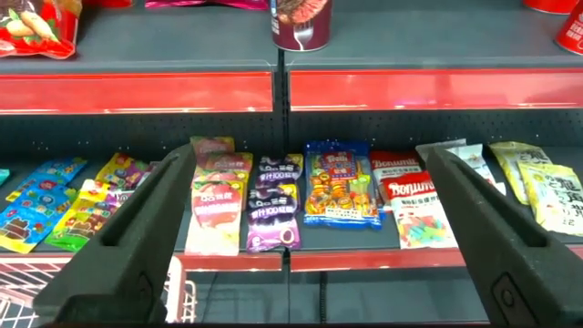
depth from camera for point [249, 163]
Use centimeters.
73.1 cm.
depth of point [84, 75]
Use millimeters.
295 mm.
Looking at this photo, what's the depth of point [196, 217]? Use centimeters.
63.5 cm.
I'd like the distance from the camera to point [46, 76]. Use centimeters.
29.7 cm.
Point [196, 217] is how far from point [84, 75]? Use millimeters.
393 mm.
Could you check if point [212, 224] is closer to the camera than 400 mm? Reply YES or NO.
NO.
